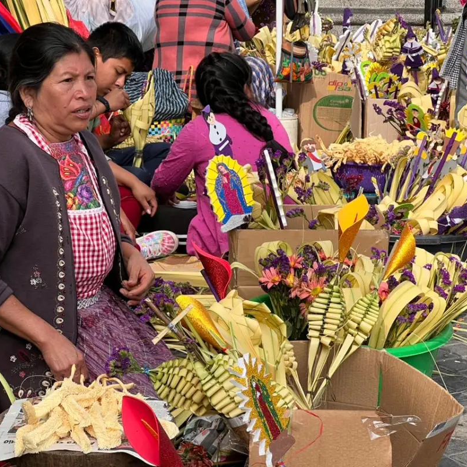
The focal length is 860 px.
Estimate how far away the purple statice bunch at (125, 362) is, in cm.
256.4
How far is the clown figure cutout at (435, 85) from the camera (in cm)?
535.5
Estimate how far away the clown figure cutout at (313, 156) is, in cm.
388.9
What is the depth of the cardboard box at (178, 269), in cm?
423.4
